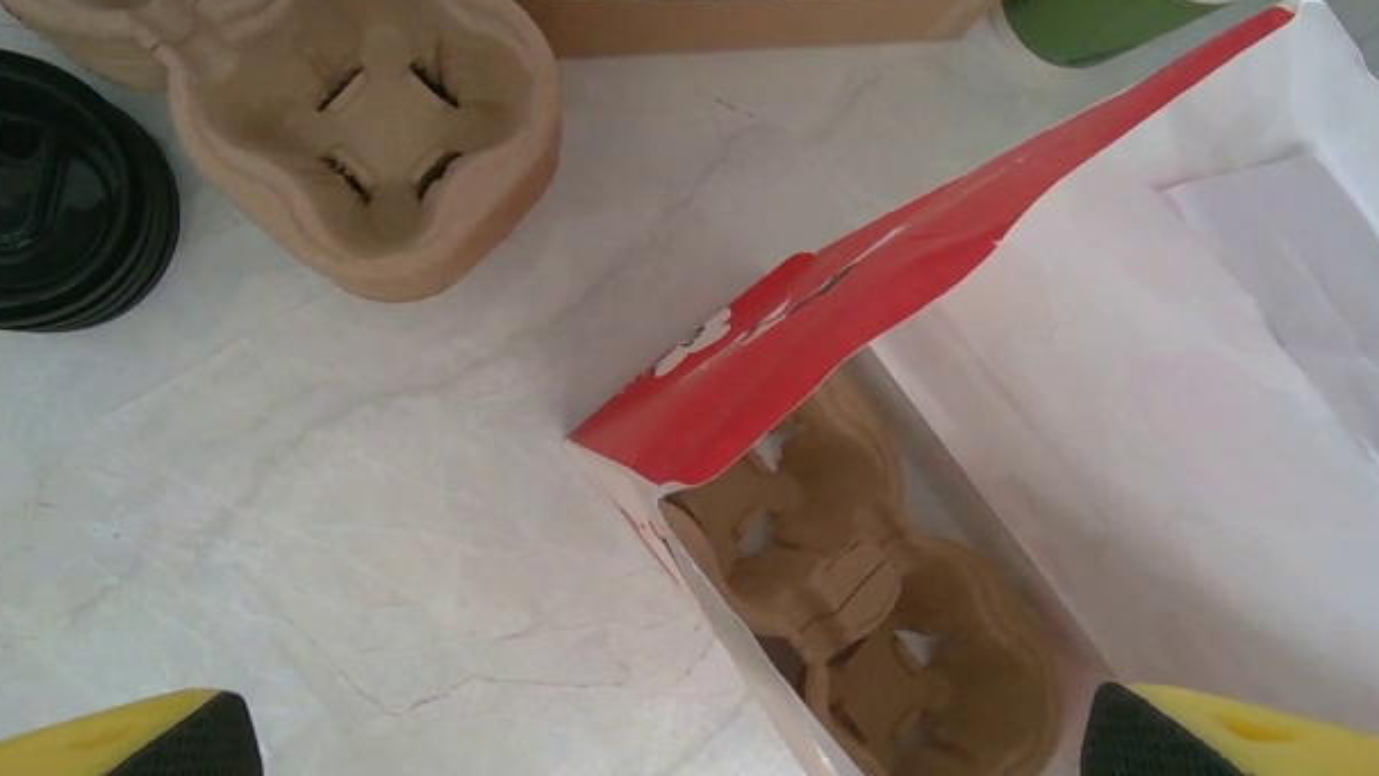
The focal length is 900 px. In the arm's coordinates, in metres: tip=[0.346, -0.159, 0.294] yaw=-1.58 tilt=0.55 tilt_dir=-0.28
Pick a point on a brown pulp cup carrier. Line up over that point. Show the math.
Brown pulp cup carrier: pixel (931, 665)
Spot straight below the gripper: (558, 532)
Offset right in the image: about 0.156 m
Offset up in the image: about -0.059 m
Image right, in the arm's axes = (cos(yaw), sin(yaw)) = (cos(-1.58), sin(-1.58)) = (-0.009, -1.000)
Image up, in the arm's axes = (-sin(yaw), cos(yaw)) = (1.000, -0.009)
Move = offset right * image right + offset up * image up = 0.156 * (-0.009, -1.000) + (-0.059) * (1.000, -0.009) = (-0.060, -0.155) m
Target = tip + move = (0.346, -0.159) + (-0.060, -0.155) = (0.286, -0.314) m
Length of the move = sqrt((-0.060)^2 + (-0.155)^2) = 0.166 m
Lined up to begin with (within 0.02 m)? 0.166 >= 0.02, so no
